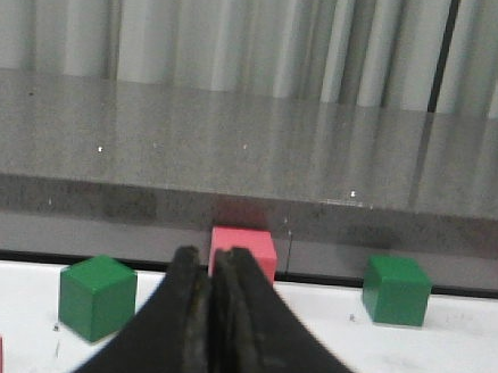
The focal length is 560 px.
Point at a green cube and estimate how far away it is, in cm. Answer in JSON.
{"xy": [98, 287], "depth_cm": 46.1}
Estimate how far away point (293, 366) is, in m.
0.074
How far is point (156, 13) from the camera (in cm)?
113.4
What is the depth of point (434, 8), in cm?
114.5
